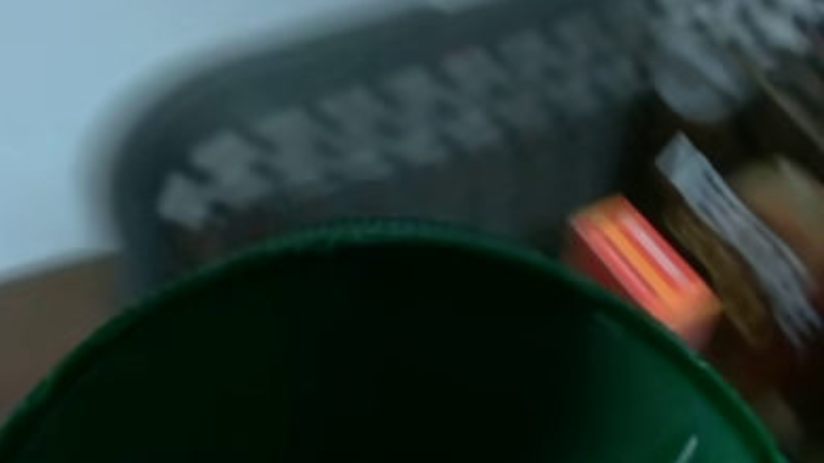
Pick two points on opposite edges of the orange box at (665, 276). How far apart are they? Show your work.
Actual size ≈ 8.8 cm
Edges: (573, 216), (720, 312)
Apparent size = √((720 − 573)² + (312 − 216)²) = 176 px
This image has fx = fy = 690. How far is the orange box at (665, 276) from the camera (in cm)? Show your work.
Distance = focal length × actual size ÷ apparent size = 690 × 8.8 ÷ 176 = 34.5 cm
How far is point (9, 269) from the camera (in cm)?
60.1
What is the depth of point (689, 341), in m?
0.360
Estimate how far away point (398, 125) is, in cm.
39.5
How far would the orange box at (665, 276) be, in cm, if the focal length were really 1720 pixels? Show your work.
Distance = focal length × actual size ÷ apparent size = 1720 × 8.8 ÷ 176 = 86.0 cm
